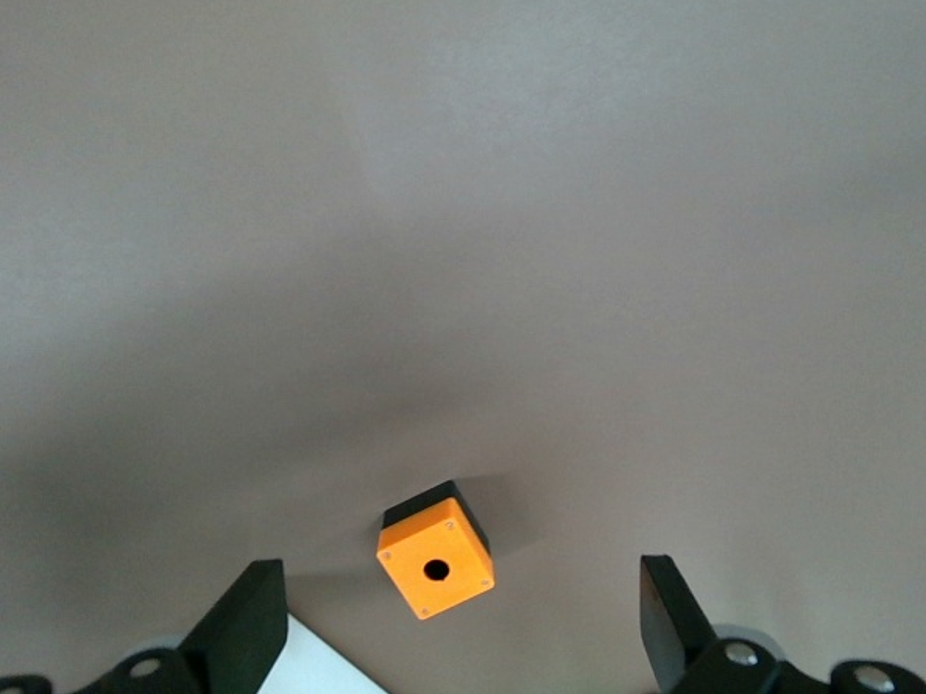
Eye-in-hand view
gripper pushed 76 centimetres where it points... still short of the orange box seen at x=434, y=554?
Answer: no
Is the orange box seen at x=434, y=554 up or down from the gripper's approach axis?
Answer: down
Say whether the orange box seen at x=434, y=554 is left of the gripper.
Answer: yes
